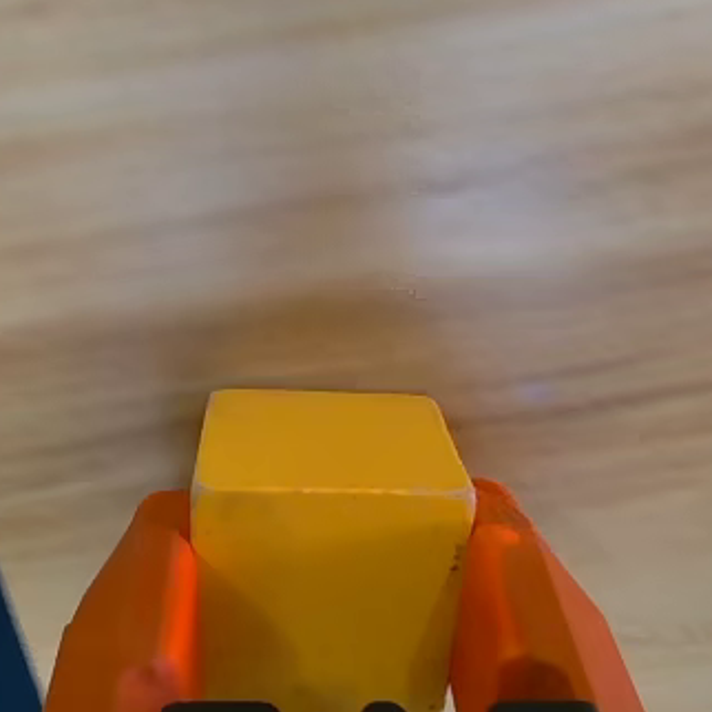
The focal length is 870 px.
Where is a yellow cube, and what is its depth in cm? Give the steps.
Position in the image: (332, 496)
Edges: (196, 551), (461, 561)
Apparent size = sqrt((461 - 196)**2 + (561 - 551)**2) = 265 px
Actual size ~ 3.8 cm
Distance = focal length * actual size / apparent size = 870 * 3.8 / 265 = 12.5 cm
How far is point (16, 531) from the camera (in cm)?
16.7
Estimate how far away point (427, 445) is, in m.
0.132
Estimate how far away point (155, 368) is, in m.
0.152
